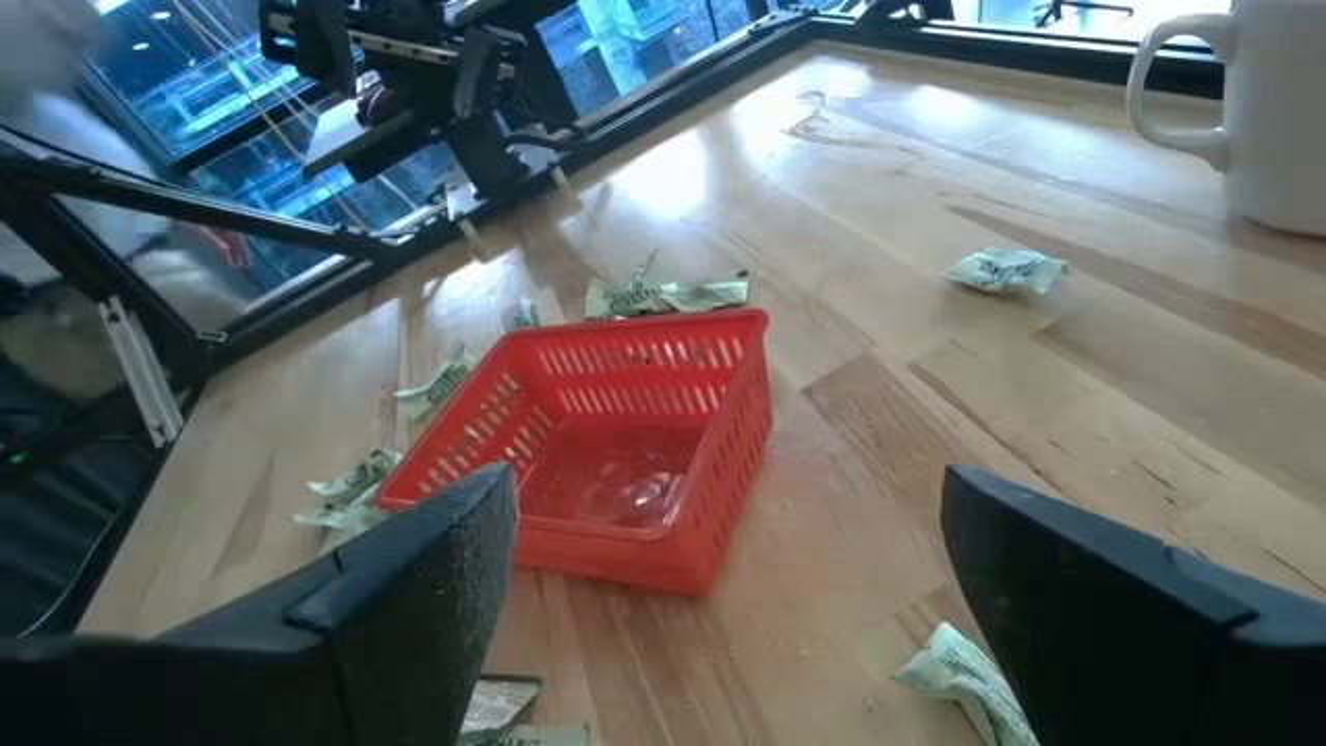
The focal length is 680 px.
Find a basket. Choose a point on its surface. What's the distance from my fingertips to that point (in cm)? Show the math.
Where the fingertips would meet: pixel (737, 490), depth ≈ 10.9 cm
Basket: pixel (603, 444), depth ≈ 34.8 cm
Forward = object depth − fingertip depth = 34.8 − 10.9 = 23.9 cm
Right of the fingertips ≈ -4.5 cm
Down from the fingertips ≈ 1.7 cm
Distance = √(forward² + right² + down²) = √(23.9² + (-4.5)² + 1.7²) = 24.4 cm
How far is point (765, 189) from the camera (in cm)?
51.3
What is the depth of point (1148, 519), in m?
0.211
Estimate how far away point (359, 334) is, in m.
0.630
